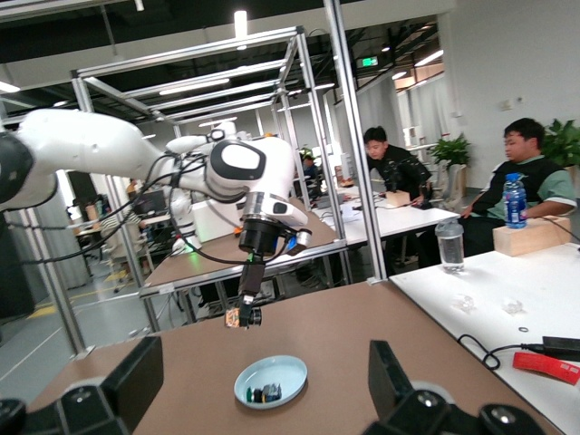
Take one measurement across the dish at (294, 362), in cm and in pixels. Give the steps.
Real size ~ 18.3 cm
Edges: (235, 394), (306, 370)
Size in pixels = sqrt((306 - 235)**2 + (394 - 370)**2) = 75 px
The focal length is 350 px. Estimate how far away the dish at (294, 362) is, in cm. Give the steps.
Depth = focal length * real size / size in pixels = 350 * 18.3 / 75 = 85.4 cm
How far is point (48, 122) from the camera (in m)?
0.542
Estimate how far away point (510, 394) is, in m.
0.694
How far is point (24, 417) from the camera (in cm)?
9.7
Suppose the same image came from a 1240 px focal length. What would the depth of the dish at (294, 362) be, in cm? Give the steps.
Depth = focal length * real size / size in pixels = 1240 * 18.3 / 75 = 302.6 cm
